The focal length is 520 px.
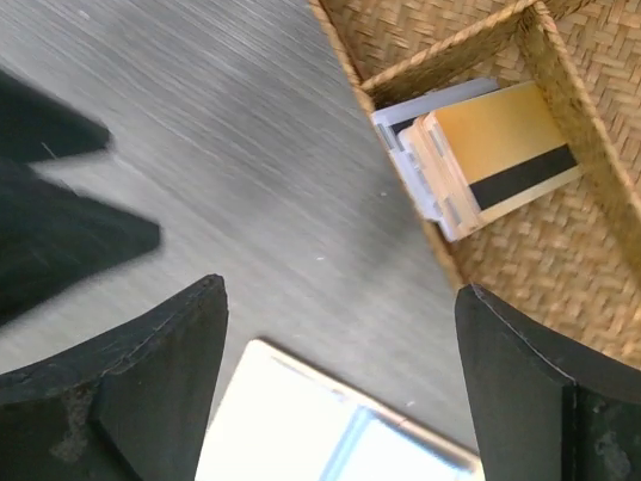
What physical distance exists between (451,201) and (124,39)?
0.23 metres

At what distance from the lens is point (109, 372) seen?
0.08 metres

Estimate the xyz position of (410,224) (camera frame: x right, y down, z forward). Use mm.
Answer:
(51, -9, 290)

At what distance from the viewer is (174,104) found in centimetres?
32.1

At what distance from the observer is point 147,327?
4.18 inches

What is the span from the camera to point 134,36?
0.32 meters

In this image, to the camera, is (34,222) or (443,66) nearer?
(34,222)

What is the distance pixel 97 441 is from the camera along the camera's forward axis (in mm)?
76

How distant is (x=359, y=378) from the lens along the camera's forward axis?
30.4 cm

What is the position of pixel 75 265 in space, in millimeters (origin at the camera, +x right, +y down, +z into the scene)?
(-80, 8, 173)

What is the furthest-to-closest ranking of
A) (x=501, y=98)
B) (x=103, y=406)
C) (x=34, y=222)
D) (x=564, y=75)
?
1. (x=501, y=98)
2. (x=564, y=75)
3. (x=34, y=222)
4. (x=103, y=406)

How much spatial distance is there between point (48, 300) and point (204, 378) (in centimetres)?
7.2

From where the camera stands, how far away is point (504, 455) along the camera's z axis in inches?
4.02

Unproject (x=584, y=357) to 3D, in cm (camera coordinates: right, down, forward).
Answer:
(4.6, 2.0, 8.7)

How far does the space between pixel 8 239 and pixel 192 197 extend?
0.17 m

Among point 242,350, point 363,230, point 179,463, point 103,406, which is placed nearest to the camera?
point 103,406

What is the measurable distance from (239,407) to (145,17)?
248mm

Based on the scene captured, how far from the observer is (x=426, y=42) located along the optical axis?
27.8 centimetres

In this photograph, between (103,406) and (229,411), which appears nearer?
(103,406)

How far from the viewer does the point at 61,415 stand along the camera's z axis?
67mm

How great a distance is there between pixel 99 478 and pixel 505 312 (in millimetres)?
85

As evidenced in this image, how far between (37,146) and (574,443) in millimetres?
226

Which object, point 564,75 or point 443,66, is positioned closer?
point 564,75
